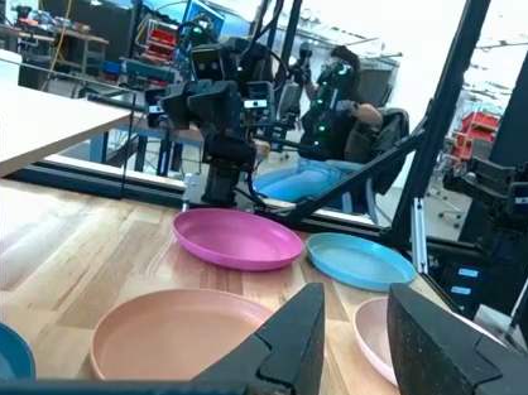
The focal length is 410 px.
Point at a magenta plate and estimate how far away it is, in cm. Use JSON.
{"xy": [238, 240], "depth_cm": 65.9}
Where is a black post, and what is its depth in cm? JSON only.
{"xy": [465, 39], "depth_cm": 73.2}
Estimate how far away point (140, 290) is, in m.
0.45
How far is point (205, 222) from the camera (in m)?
0.66
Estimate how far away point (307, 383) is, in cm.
7.3
